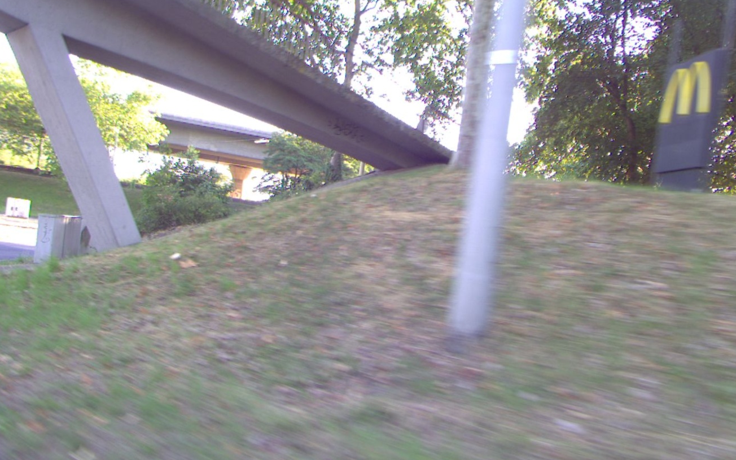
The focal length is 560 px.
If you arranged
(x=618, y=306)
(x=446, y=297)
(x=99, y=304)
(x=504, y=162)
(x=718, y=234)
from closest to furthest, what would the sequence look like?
(x=504, y=162) < (x=618, y=306) < (x=446, y=297) < (x=718, y=234) < (x=99, y=304)

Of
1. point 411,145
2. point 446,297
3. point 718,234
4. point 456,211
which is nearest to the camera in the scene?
point 446,297

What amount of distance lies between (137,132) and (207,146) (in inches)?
652

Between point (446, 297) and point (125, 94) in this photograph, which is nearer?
point (446, 297)

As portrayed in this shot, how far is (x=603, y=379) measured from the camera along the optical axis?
4.34 m

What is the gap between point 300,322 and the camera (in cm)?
617

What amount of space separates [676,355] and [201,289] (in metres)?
5.99

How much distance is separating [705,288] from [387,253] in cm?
388

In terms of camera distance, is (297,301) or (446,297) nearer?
(446,297)

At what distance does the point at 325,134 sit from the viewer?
51.0 feet

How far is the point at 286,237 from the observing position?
9741mm

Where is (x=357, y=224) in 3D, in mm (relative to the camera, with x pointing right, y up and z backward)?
(-175, 74, -9289)

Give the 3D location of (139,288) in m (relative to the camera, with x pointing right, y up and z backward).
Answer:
(-3.23, -0.80, -7.91)

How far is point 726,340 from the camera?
15.8ft

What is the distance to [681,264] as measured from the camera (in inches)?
239

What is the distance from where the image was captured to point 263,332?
6047 mm

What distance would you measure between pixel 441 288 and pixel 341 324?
1.24 meters

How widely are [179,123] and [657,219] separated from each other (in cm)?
7683

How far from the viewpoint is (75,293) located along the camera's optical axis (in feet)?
26.0

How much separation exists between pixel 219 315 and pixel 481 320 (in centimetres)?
339

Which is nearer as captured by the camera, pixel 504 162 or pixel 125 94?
pixel 504 162

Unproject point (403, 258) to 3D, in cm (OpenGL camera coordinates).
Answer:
(48, -37, -741)

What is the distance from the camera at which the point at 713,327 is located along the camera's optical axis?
493 centimetres
